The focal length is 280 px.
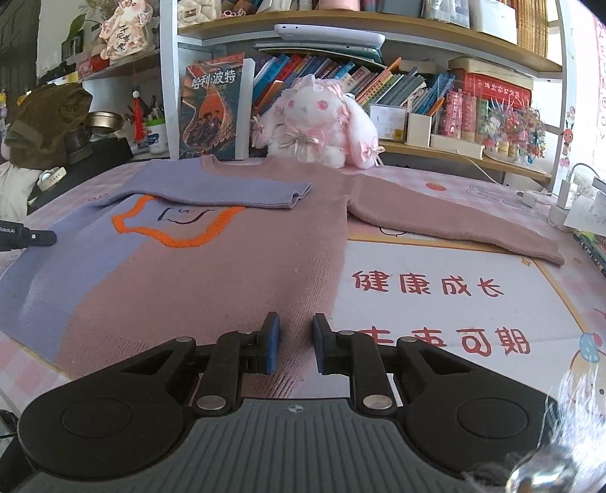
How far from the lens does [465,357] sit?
0.477 ft

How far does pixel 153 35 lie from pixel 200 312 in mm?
734

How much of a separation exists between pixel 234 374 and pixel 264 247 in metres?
0.158

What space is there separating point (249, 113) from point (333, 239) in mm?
409

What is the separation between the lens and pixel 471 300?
0.190 metres

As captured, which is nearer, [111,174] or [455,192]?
[455,192]

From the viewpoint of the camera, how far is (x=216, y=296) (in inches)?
7.02

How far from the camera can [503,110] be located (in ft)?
1.467

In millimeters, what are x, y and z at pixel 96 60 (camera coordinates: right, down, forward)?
(-596, -581, 539)

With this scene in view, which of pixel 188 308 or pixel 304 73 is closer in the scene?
pixel 188 308

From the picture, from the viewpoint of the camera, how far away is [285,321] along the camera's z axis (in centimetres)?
15.2

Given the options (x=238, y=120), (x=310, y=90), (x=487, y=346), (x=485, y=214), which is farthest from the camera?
(x=238, y=120)

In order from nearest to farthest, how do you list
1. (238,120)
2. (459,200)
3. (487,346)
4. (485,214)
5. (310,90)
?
1. (487,346)
2. (485,214)
3. (459,200)
4. (310,90)
5. (238,120)

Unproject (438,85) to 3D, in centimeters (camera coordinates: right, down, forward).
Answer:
(32.5, -37.7, 49.4)

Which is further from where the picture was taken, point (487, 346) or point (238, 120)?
point (238, 120)

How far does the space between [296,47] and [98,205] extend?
0.493m

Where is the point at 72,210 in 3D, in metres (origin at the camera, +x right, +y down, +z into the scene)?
(-0.381, -0.074, 0.373)

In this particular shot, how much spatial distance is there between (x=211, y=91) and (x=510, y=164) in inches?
27.07

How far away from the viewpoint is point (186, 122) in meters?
0.553

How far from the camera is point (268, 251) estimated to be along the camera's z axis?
217 mm

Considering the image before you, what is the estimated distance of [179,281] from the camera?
7.47 inches

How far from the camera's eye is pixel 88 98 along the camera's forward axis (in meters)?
0.538

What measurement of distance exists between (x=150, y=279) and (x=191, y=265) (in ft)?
0.111
